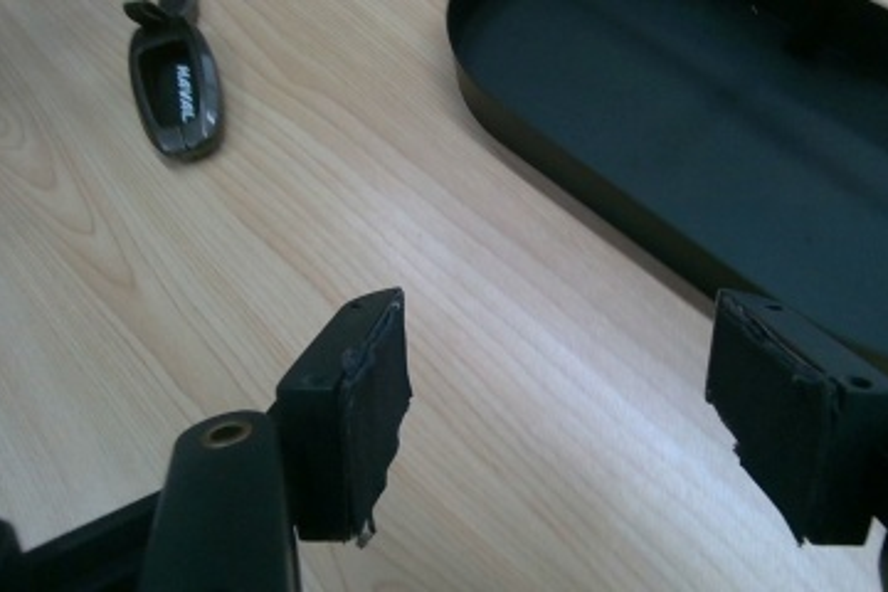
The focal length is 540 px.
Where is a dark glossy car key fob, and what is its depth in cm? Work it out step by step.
Location: (176, 90)
Edge pixels: (134, 84), (215, 72)
Apparent span = sqrt((215 - 134)^2 + (84 - 72)^2) = 82 px
True span ≈ 4.0 cm
Depth = focal length * true span / apparent span = 540 * 4.0 / 82 = 26.3 cm
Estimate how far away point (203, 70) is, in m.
0.268
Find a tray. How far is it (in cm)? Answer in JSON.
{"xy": [797, 141], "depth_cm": 25.0}
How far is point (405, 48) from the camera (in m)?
0.288
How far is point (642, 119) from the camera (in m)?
0.260
